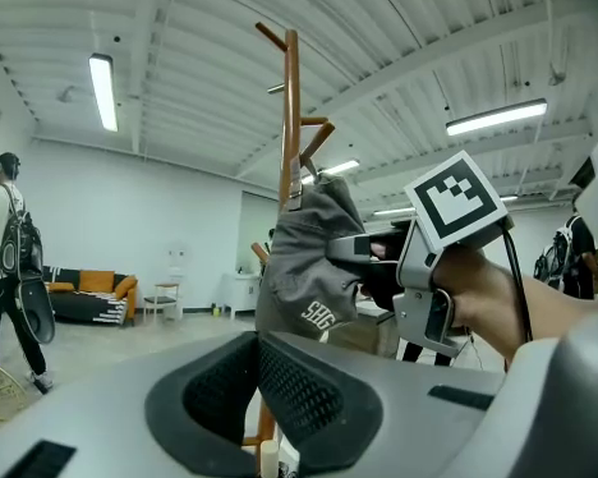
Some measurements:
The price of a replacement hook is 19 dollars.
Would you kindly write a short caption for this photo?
A hand-held gripper reaches towards a grey cap hanging on a wooden rack in a large, bright room.
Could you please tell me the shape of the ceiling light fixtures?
The ceiling light fixtures are long, narrow rectangles.
Determine whether the spot @ (290,105) is positioned farther from the camera than the spot at (202,124).
No
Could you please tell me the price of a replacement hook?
The price of a replacement hook is 19 dollars.
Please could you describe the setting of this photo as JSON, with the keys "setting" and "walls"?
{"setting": "large indoor room", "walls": "white"}
